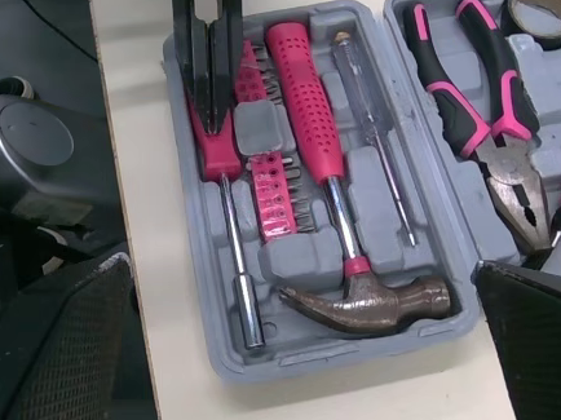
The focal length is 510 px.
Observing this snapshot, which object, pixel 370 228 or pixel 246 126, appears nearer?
pixel 370 228

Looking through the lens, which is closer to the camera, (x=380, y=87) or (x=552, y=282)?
(x=552, y=282)

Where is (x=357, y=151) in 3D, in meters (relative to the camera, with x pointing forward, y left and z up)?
(0.251, -0.037, 0.028)

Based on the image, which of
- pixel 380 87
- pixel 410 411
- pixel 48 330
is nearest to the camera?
pixel 48 330

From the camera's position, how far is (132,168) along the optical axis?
0.269 metres

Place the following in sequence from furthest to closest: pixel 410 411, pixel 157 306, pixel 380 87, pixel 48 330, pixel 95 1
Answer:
pixel 95 1 > pixel 380 87 > pixel 157 306 > pixel 410 411 > pixel 48 330

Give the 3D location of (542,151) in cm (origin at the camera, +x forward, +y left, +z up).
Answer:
(25.0, -12.7, 2.8)

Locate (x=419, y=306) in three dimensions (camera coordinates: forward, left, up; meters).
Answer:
(0.215, -0.059, -0.041)

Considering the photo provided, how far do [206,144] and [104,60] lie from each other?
3.98 inches

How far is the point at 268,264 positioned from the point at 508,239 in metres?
0.108

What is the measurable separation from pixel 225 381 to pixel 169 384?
2.5 centimetres

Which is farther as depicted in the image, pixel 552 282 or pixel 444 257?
pixel 444 257

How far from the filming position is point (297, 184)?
247 millimetres

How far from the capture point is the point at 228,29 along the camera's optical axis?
23.9cm

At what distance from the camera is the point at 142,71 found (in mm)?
295

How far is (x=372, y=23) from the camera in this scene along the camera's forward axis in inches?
11.04

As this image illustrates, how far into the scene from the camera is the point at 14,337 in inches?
2.50

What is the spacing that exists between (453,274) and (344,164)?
74mm

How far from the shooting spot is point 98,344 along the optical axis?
0.266ft

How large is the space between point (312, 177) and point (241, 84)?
6.3 cm

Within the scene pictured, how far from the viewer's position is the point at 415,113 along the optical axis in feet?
0.838

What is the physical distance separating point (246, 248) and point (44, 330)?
0.171 m

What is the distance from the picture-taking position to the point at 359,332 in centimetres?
21.8
